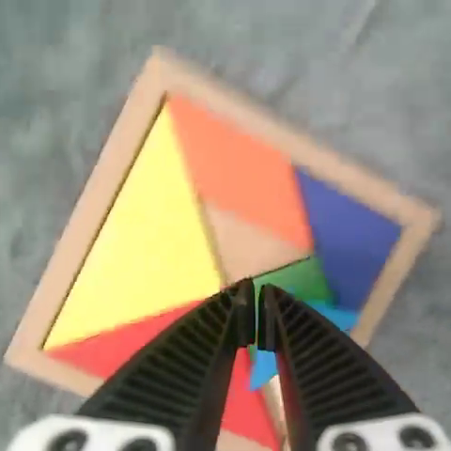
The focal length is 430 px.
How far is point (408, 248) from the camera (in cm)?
17.8
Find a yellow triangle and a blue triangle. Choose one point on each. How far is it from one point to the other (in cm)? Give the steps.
Yellow triangle: at (149, 265), depth ≈ 16.6 cm
Blue triangle: at (356, 239), depth ≈ 17.5 cm
Difference in the image plane ≈ 8.3 cm
Depth difference = 17.5 - 16.6 = 0.9 cm
Total distance = √(difference in the image plane² + depth difference²) = √(8.3² + 0.9²) = 8.3 cm
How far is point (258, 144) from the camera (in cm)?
16.3
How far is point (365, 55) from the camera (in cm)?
17.2
